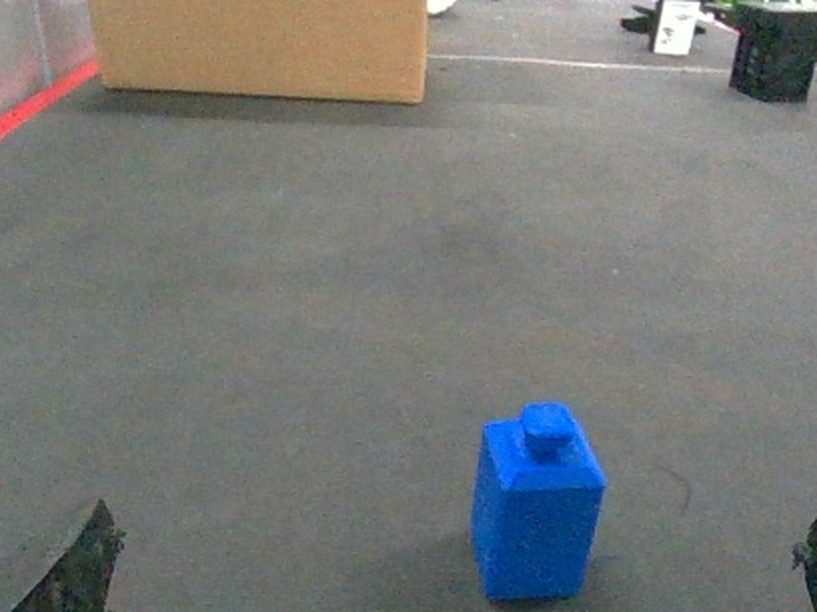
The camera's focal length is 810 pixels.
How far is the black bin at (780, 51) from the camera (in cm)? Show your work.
Real size ≈ 12.0 cm
Opposite edges: (738, 48), (816, 55)
Size in pixels = √((816 − 738)² + (55 − 48)²) = 78 px
Distance = focal length × real size ÷ size in pixels = 810 × 12.0 ÷ 78 = 124.6 cm
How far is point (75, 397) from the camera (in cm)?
49.4
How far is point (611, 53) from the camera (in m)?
1.574
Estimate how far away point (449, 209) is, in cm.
79.6
